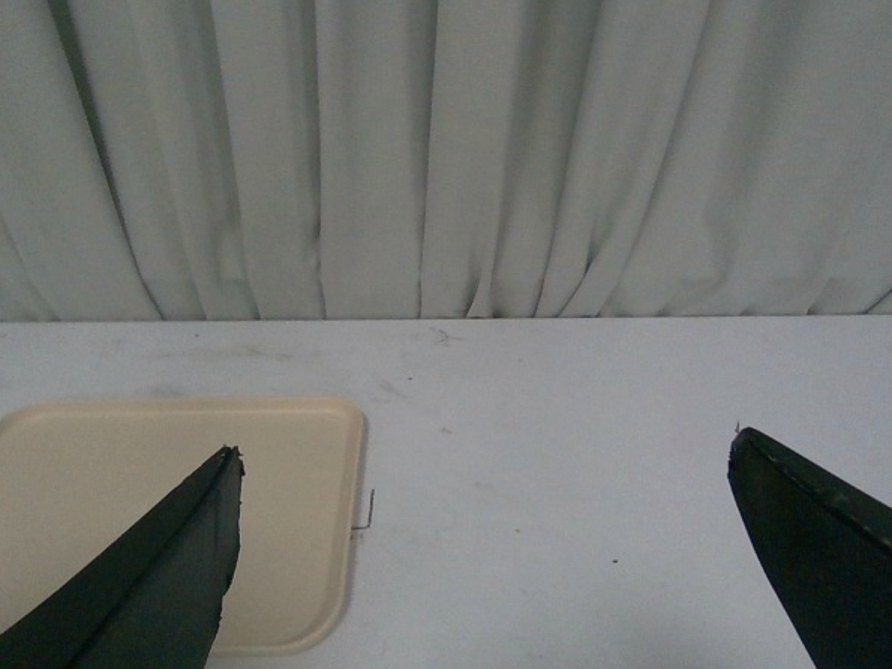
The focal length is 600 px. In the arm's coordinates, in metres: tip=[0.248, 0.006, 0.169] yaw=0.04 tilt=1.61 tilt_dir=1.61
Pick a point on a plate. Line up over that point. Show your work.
Plate: pixel (98, 497)
Going straight down, the gripper lands: below the image
Error right in the image ≈ -0.242 m
Error up in the image ≈ 0.240 m
Image right, in the arm's axes = (cos(yaw), sin(yaw)) = (cos(0.04), sin(0.04)) = (0.999, 0.040)
Image up, in the arm's axes = (-sin(yaw), cos(yaw)) = (-0.040, 0.999)
Move = error right · image right + error up · image up = -0.242 · (0.999, 0.040) + 0.240 · (-0.040, 0.999) = (-0.251, 0.230) m
Goal = tip + move = (0.248, 0.006) + (-0.251, 0.230) = (-0.003, 0.236) m
Length of the move = √((-0.251)² + 0.230²) = 0.340 m
Lined up already (within 0.02 m)? 0.340 ≥ 0.02, so no
